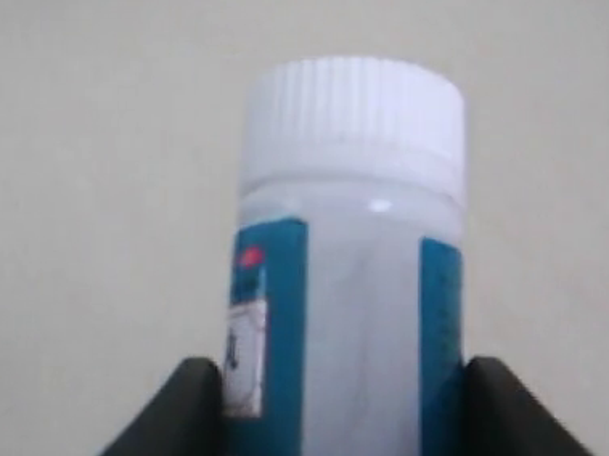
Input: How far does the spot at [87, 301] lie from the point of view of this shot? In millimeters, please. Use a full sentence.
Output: The spot at [87, 301] has a depth from the camera of 337 mm.
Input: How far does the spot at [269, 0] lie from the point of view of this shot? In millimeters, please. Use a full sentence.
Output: The spot at [269, 0] has a depth from the camera of 355 mm.
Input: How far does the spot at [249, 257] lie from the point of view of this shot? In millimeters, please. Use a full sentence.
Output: The spot at [249, 257] has a depth from the camera of 113 mm.
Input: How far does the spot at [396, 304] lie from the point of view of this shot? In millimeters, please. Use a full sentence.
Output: The spot at [396, 304] has a depth from the camera of 106 mm.
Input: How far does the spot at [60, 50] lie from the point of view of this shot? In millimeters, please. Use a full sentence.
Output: The spot at [60, 50] has a depth from the camera of 404 mm.
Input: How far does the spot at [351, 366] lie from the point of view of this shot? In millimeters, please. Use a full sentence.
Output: The spot at [351, 366] has a depth from the camera of 103 mm.
